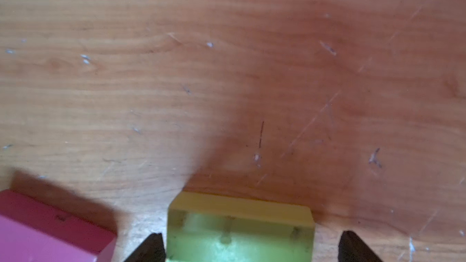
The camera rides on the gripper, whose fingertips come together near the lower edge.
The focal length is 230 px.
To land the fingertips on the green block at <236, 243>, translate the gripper 0.3 in to the left, 0.2 in up and 0.1 in back.
